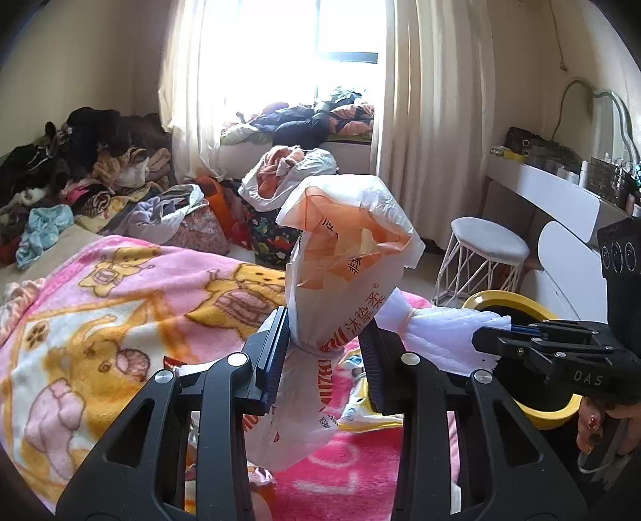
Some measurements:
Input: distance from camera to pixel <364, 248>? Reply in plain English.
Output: Looks like 8 cm.
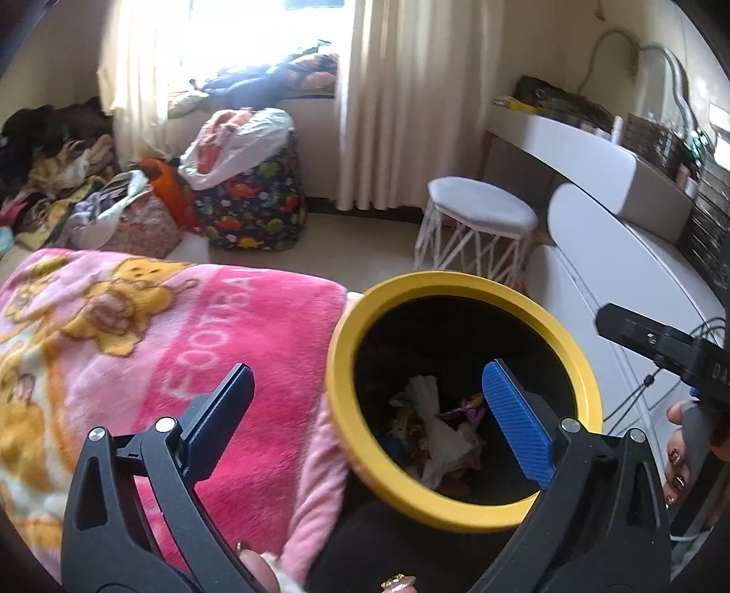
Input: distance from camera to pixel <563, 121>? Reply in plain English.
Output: Looks like 80 cm.
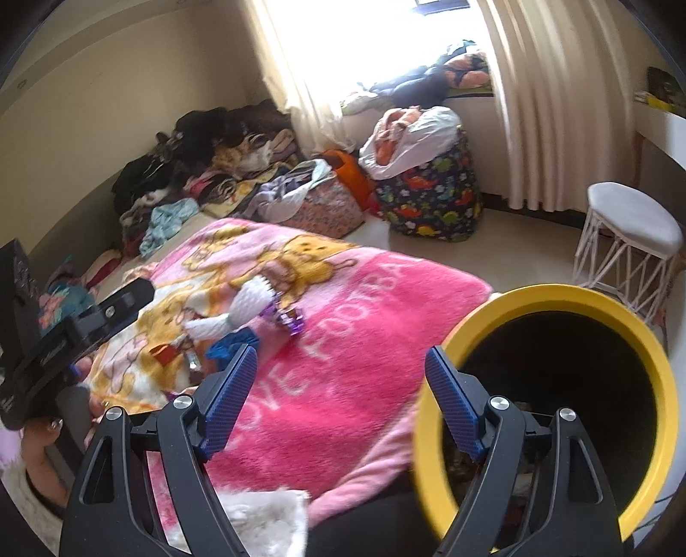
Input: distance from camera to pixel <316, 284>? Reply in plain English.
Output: Looks like 39 cm.
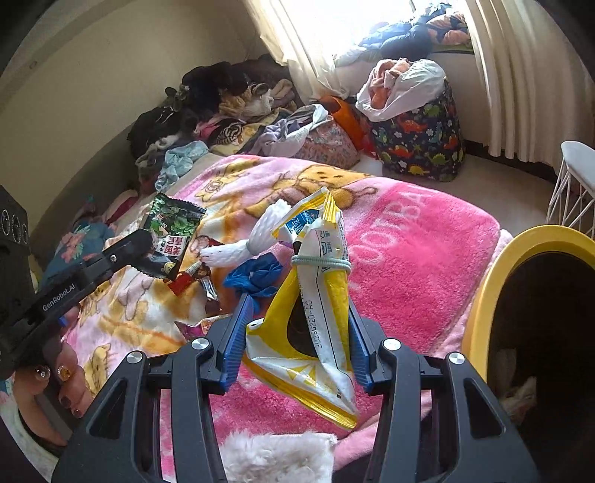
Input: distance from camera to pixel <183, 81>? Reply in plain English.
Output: Looks like 131 cm.
